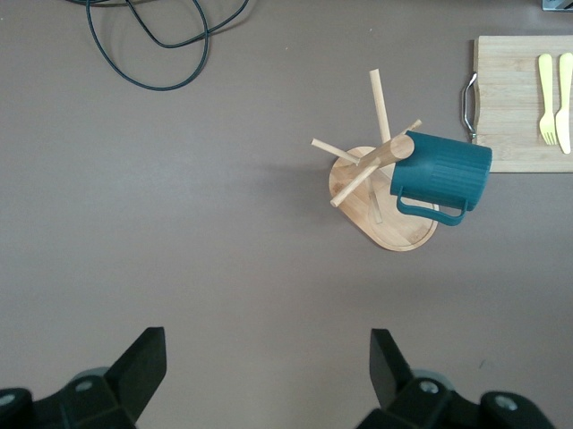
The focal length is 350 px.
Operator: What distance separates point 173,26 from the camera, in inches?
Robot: It's roughly 24.5 in from the lens.
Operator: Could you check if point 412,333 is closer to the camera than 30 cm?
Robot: Nope
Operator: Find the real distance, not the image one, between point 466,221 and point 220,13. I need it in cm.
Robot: They're about 58.4 cm apart.
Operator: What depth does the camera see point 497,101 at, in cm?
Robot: About 60.8 cm.
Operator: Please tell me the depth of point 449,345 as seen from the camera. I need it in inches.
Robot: Looks like 25.5 in.
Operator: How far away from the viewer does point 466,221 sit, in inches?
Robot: I'd say 25.0 in.
